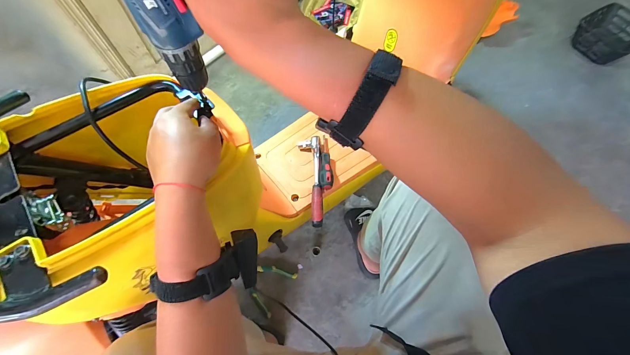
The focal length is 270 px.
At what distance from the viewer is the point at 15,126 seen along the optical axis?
36.9cm

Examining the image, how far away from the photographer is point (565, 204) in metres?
0.165

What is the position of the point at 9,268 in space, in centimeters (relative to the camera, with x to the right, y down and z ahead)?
(-30.5, 9.1, 26.7)

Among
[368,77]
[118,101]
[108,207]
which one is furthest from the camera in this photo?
[108,207]

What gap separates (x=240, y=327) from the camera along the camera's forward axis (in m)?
0.329

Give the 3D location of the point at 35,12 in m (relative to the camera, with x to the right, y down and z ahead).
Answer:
(-0.731, -0.430, 0.700)

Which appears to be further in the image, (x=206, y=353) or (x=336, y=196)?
(x=336, y=196)

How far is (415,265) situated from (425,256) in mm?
24

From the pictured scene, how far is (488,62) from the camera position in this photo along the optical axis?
4.660ft

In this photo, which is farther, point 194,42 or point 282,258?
point 282,258

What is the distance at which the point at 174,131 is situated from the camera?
0.299m

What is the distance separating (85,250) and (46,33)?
0.830 metres

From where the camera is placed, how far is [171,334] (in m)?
0.278

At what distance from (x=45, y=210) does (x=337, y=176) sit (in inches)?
21.22

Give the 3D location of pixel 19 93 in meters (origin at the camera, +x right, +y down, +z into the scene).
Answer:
(-0.415, -0.117, 0.375)

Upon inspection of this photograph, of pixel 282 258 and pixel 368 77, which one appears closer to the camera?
pixel 368 77

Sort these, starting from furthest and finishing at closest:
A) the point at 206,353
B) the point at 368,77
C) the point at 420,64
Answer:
the point at 420,64
the point at 206,353
the point at 368,77

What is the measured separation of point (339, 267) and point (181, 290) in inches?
25.87

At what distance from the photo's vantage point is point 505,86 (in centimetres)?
144.1

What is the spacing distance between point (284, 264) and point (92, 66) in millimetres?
889

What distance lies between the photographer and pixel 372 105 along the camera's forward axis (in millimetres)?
200

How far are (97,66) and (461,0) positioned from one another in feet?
3.477

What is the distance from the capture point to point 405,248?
437mm
